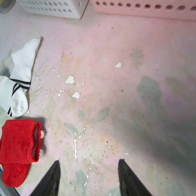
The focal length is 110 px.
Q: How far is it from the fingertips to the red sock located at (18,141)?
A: 8.1 inches
